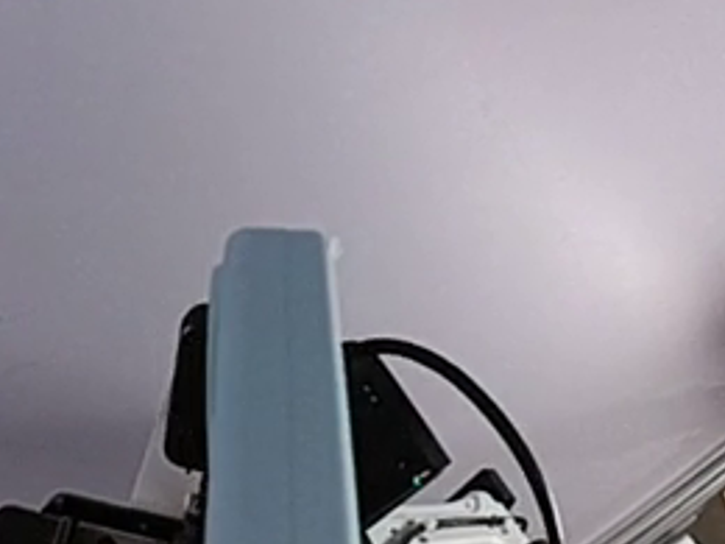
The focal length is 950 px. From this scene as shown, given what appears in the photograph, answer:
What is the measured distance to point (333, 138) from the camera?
72.5 centimetres

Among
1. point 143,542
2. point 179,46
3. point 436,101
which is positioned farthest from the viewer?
point 436,101

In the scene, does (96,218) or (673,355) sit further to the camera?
(673,355)

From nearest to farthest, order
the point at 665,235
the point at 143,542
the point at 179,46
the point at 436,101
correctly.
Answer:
the point at 143,542 < the point at 179,46 < the point at 436,101 < the point at 665,235

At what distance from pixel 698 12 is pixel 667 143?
0.399ft

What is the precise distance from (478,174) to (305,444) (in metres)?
0.699

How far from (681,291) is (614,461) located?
0.168 meters

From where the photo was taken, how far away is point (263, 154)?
2.338ft

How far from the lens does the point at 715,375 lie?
874 millimetres

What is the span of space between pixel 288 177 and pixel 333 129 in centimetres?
5.0

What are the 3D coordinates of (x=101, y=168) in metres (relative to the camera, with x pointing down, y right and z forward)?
(-0.075, -0.192, 0.680)

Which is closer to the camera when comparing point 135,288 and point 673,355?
point 135,288

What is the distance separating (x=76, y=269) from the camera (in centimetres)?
68.9

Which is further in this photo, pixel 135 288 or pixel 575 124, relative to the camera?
pixel 575 124

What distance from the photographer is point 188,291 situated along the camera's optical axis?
2.348 ft

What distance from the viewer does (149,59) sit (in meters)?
0.674

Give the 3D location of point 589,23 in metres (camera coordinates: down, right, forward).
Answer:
(-0.205, 0.194, 0.767)

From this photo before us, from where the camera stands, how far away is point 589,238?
0.805 meters

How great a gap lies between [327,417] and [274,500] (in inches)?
0.40

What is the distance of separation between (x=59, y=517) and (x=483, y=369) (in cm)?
57.8

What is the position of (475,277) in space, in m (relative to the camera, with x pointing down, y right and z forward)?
(0.005, 0.093, 0.781)

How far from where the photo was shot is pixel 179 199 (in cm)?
70.1

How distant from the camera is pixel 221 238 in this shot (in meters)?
0.715
